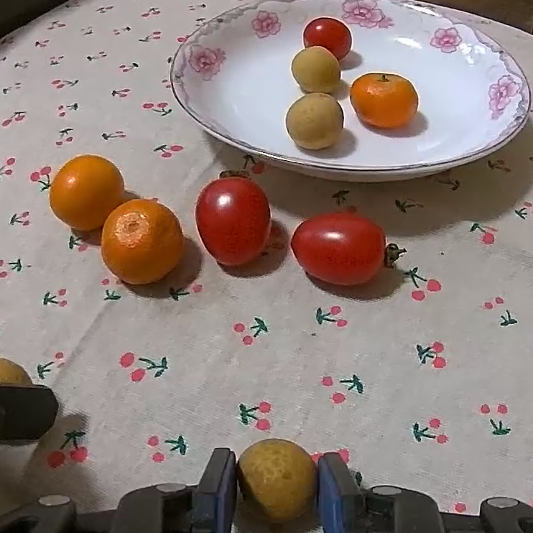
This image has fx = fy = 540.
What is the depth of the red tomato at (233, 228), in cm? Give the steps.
True size ≈ 3.6 cm
Endpoints: (233, 177), (233, 266)
Size in the image = 266 - 177 = 89 px
Distance from the camera = focal length · true size / size in the image = 540 · 3.6 / 89 = 21.8 cm
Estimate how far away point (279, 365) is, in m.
0.198
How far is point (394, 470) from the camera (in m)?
0.176
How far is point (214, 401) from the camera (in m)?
0.192
